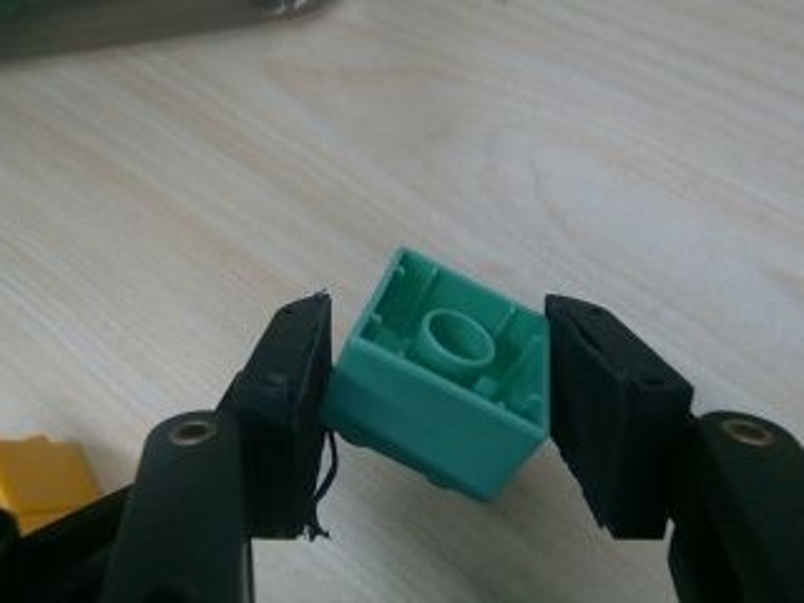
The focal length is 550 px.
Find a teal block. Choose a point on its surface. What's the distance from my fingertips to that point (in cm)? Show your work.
Where the fingertips would meet: pixel (434, 333), depth ≈ 11.2 cm
Teal block: pixel (433, 398), depth ≈ 8.2 cm
Ahead = object depth - fingertip depth = 8.2 - 11.2 = -3.0 cm
Right of the fingertips ≈ -0.2 cm
Down from the fingertips ≈ 0.8 cm
Total distance = √(ahead² + right² + down²) = √((-3.0)² + (-0.2)² + 0.8²) = 3.1 cm
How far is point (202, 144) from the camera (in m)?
0.17
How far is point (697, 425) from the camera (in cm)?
6.8
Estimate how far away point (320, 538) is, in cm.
13.3
